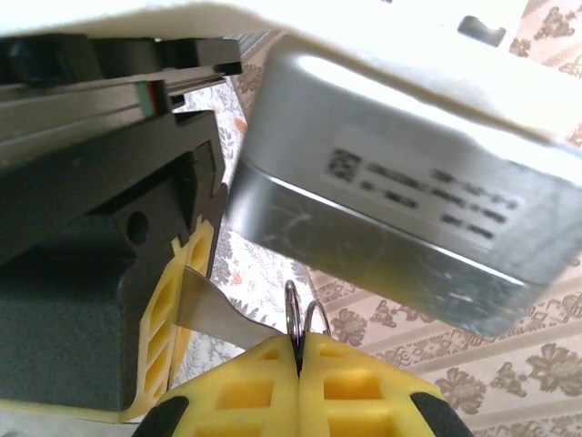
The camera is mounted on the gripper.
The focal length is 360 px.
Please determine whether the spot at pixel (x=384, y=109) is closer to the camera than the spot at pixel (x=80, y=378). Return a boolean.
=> True
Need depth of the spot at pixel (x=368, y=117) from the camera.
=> 0.036 m.
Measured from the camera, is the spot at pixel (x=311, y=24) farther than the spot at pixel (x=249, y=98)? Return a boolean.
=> False
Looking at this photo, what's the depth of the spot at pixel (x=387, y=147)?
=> 0.037 m.
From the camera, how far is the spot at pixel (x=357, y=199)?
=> 0.040 m.
